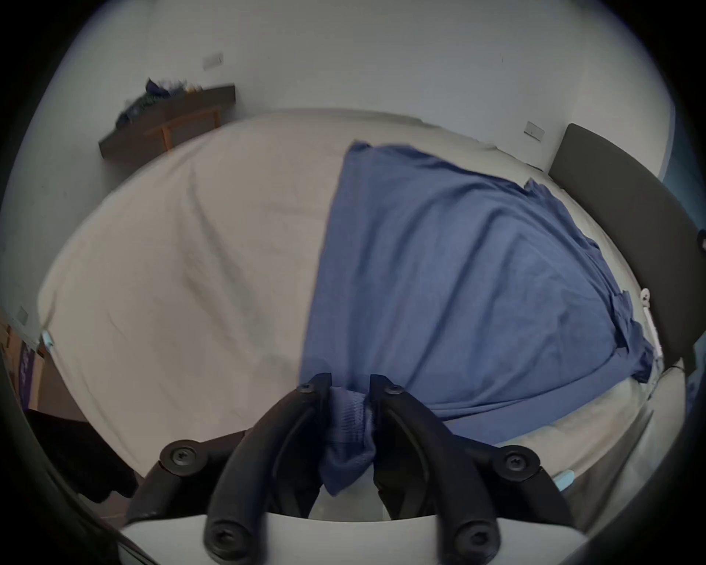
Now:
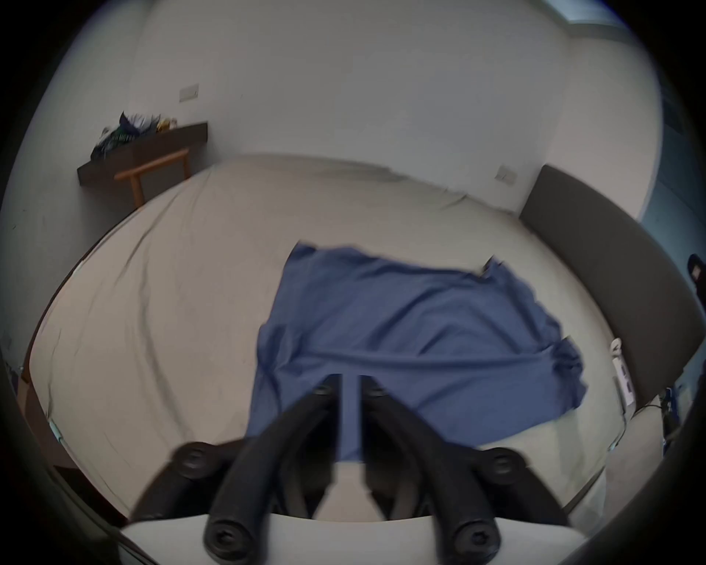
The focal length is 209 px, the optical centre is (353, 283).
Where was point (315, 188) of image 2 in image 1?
[355, 123]
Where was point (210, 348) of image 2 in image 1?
[275, 196]
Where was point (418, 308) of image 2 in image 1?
[476, 191]
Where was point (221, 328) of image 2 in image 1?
[288, 184]
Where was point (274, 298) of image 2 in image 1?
[341, 169]
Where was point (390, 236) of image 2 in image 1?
[435, 153]
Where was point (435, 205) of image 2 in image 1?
[469, 146]
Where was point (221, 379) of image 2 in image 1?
[289, 214]
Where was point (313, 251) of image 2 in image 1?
[369, 146]
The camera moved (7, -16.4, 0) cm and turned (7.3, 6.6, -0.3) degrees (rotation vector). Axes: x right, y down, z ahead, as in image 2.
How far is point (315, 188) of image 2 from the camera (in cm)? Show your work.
In image 1: (355, 123)
Lens distortion: too large to triangulate
Depth: about 69.6 cm
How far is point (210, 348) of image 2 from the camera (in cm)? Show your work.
In image 1: (275, 196)
Lens distortion: too large to triangulate
Depth: about 22.9 cm
